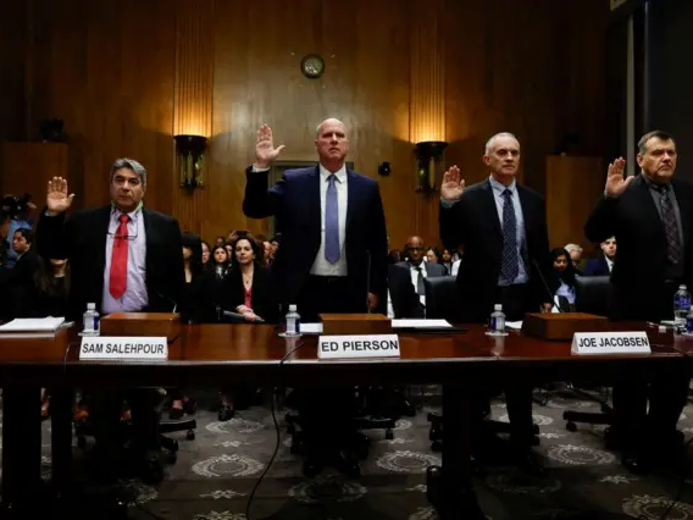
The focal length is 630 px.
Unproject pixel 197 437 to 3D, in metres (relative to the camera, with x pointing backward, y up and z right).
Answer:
(-3.34, -0.94, -0.79)

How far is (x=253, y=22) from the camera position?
8284mm

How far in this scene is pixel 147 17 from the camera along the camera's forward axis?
8162 mm

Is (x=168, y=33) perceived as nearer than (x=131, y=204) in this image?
No

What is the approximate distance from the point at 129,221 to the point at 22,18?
6868mm

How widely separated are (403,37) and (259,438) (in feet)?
21.6

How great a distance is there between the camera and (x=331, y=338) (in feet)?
5.32

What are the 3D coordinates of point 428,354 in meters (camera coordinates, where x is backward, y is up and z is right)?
(-1.66, -0.25, 0.22)

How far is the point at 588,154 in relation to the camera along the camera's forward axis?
28.3 ft

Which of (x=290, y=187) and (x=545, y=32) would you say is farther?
(x=545, y=32)

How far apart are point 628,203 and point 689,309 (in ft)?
2.15

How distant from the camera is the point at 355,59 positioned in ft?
27.6

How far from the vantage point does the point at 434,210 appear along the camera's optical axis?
8583 millimetres

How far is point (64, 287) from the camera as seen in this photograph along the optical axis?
12.9 feet

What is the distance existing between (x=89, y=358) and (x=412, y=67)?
761cm

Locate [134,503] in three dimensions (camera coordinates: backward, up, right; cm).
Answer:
(-238, -92, -80)

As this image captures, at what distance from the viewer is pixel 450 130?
28.0ft

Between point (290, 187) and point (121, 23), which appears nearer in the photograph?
point (290, 187)

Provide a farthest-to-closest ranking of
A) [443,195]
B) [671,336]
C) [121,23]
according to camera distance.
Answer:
[121,23] > [443,195] > [671,336]

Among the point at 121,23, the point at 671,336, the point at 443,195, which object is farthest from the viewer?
the point at 121,23

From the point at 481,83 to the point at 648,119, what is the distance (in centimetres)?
222

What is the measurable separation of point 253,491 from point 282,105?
6559 mm

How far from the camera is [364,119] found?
8454 millimetres
